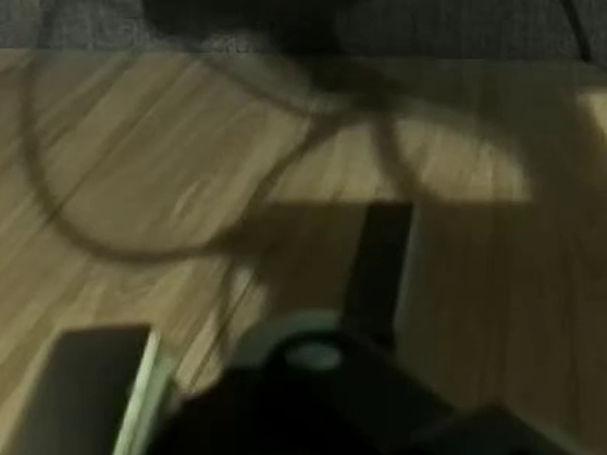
greater camera distance (the surface at 426,73, the surface at 208,166) ... surface at 426,73
depth to the surface at 348,6 (m) ... 1.45
Euclidean the surface at 208,166–the surface at 65,283 (m) ... 0.25
distance the surface at 558,114 to the surface at 573,48 (m) ... 0.21
